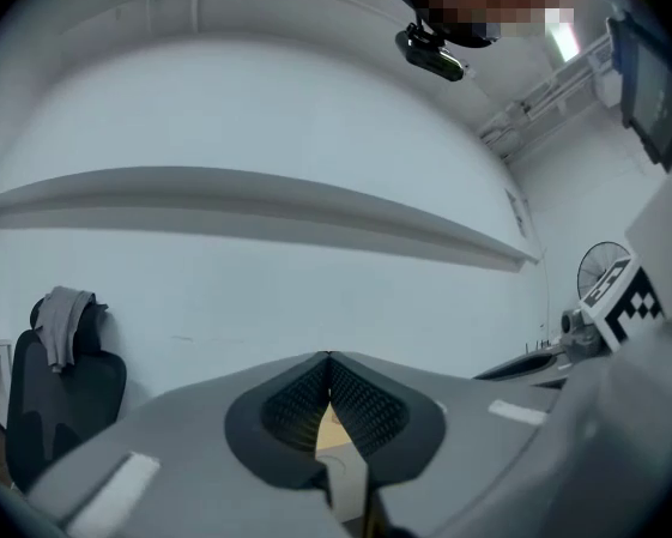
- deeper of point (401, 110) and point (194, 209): point (401, 110)
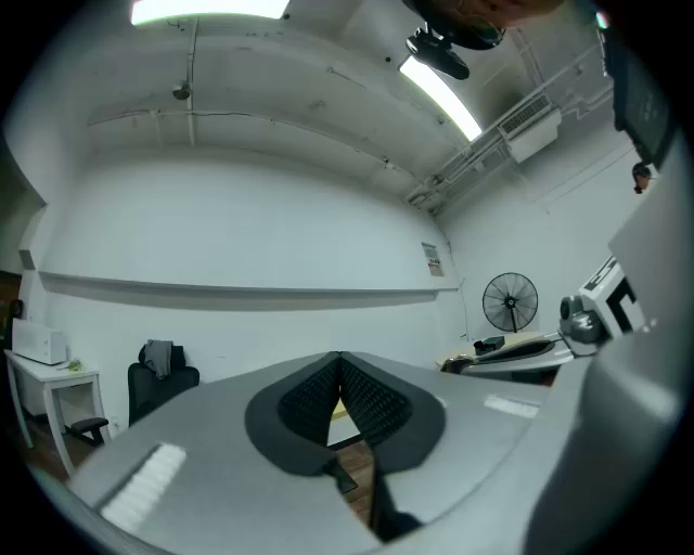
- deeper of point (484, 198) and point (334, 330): point (484, 198)
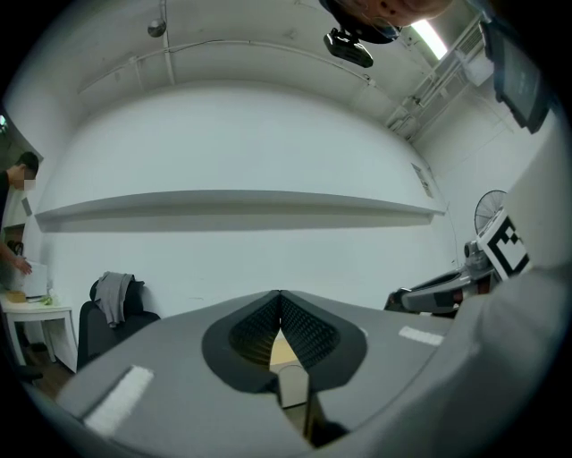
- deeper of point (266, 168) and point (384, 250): point (384, 250)
